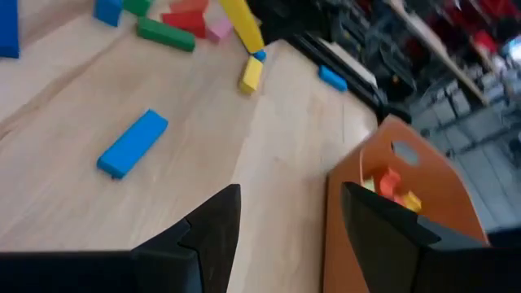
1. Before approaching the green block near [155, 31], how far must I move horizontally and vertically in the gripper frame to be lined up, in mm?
146 to the left, then 77 up
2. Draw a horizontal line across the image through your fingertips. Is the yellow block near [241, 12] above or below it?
above
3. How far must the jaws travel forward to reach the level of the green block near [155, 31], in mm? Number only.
264
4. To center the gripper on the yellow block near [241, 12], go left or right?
left
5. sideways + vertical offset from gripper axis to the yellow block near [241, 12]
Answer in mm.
28 to the left, then 84 up
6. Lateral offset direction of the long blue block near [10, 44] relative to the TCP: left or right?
left
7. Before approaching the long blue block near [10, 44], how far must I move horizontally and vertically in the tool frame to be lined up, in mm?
227 to the left, then 59 up
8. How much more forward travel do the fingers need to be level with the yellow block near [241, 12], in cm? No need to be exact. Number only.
15
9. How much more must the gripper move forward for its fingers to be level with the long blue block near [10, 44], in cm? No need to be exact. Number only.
15
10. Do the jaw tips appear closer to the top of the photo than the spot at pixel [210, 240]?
yes
